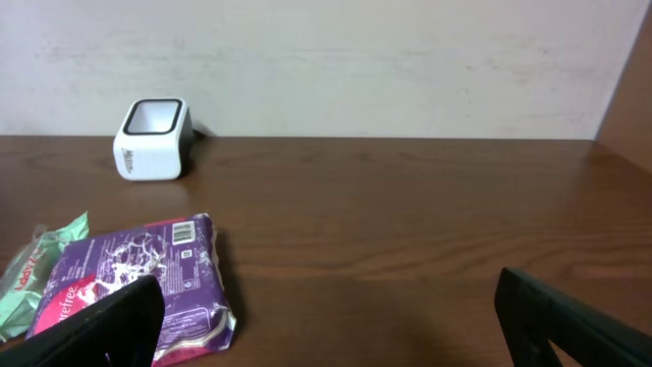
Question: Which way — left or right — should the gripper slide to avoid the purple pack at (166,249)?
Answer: Right.

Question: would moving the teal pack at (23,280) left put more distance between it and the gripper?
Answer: Yes.

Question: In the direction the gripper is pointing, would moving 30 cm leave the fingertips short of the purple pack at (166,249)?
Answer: No.

